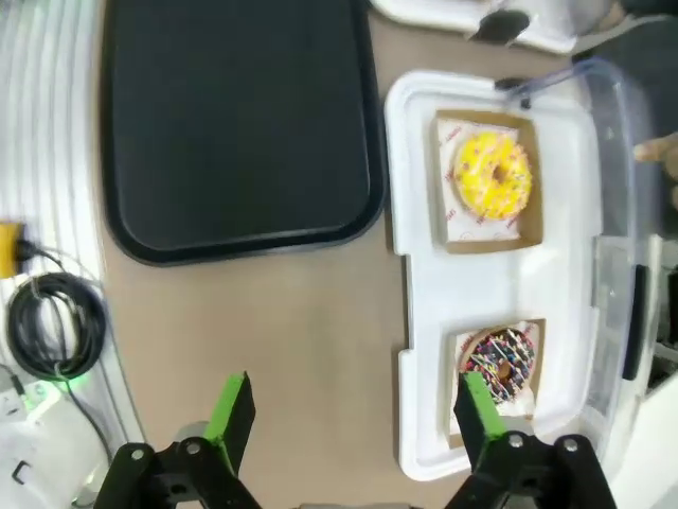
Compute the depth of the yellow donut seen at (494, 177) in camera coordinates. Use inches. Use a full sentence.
The depth at the yellow donut seen at (494, 177) is 14.6 inches.
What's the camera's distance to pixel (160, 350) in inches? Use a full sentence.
From the viewpoint of this photo, pixel (160, 350) is 13.2 inches away.
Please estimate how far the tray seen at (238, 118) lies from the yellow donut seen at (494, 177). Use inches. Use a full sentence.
distance from the tray seen at (238, 118) to the yellow donut seen at (494, 177) is roughly 10.3 inches
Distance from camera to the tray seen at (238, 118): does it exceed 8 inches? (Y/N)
Y
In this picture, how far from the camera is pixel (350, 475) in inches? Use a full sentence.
Judging by eye, pixel (350, 475) is 15.9 inches from the camera.
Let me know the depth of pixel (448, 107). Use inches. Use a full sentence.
The picture puts pixel (448, 107) at a depth of 14.6 inches.
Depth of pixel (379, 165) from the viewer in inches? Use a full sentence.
The distance between the lens and pixel (379, 165) is 14.0 inches.
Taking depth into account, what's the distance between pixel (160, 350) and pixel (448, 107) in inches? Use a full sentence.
From pixel (160, 350) to pixel (448, 107) it is 15.0 inches.
